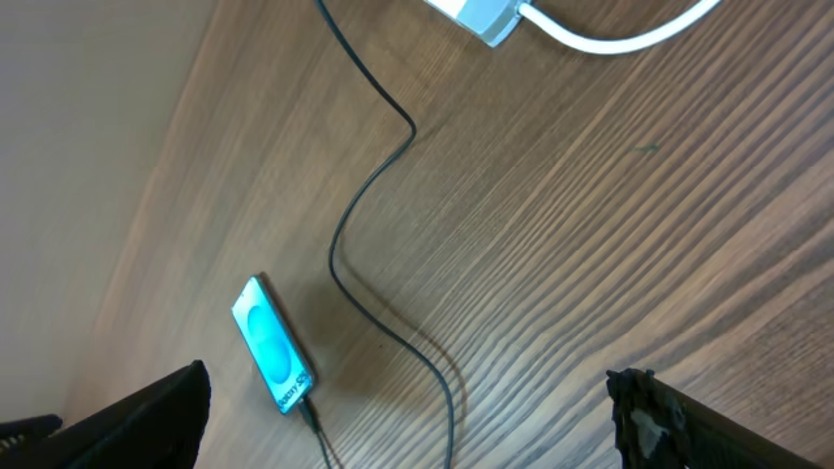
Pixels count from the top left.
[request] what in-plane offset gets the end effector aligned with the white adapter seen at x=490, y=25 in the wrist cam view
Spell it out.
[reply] Two inches right and three inches up.
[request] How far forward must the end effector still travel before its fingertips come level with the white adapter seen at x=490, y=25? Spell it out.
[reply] Ten inches.
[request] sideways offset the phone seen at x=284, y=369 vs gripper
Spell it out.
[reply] Five inches left.
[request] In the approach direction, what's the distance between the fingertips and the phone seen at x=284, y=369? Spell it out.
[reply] Eleven inches.
